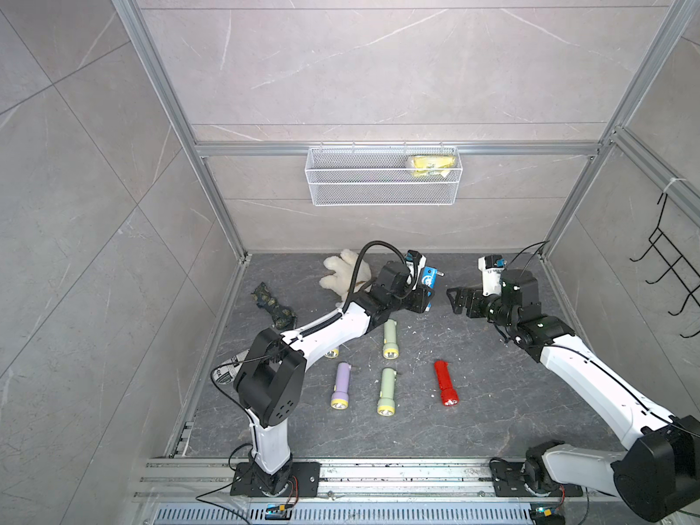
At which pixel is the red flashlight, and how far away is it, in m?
(449, 394), 0.850 m
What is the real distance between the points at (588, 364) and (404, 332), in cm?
56.4
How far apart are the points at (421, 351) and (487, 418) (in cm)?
24.9
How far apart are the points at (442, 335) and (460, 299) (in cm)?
30.6
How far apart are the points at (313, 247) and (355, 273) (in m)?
0.641
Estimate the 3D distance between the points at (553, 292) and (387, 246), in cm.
73.2
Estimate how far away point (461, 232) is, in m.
1.201
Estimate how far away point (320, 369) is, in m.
0.934
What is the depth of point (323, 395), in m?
0.882
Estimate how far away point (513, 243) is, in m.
1.245
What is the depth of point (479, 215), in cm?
115.0
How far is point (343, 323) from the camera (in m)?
0.585
